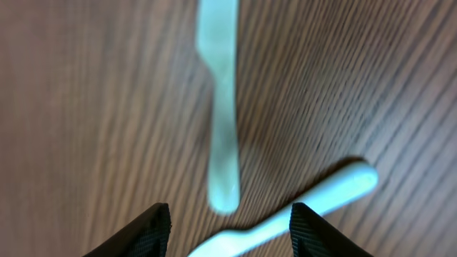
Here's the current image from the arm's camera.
What's the left-right separation from the fingertips to the translucent white plastic utensil @ 350,184? Roughly is fine. Tell me briefly.
Roughly 3 inches right for the translucent white plastic utensil @ 350,184.
State the gripper-frame displacement from the fingertips to the mint-green plastic knife @ 208,35. Roughly is fine. Tell me briefly.
Estimate: 0 inches left, 3 inches up and 3 inches forward.
fingertips to the translucent white plastic utensil @ 350,184, forward component along the gripper's axis only? Roughly is fine. Tell me briefly.
2 inches forward.
